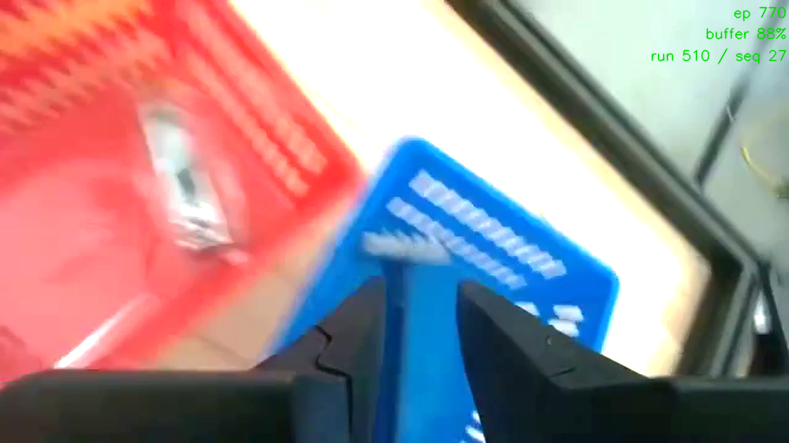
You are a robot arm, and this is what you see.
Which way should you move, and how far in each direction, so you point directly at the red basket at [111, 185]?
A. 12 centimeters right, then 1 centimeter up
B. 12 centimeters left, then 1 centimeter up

B

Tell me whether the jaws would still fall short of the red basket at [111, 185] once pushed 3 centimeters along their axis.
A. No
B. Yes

B

